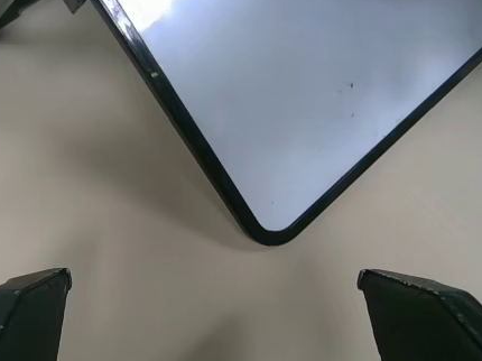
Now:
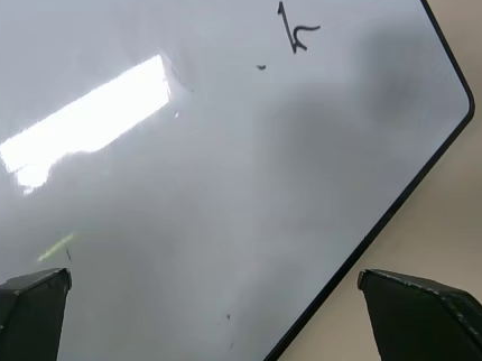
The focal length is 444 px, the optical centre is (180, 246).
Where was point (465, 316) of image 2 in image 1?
on the gripper
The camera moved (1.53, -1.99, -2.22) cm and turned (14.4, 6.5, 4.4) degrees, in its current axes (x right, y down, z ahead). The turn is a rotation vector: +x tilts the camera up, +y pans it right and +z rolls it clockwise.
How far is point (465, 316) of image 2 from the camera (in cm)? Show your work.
Same point in image 1: it moves with the camera, so can't triangulate
Estimated depth ≈ 7.1 cm
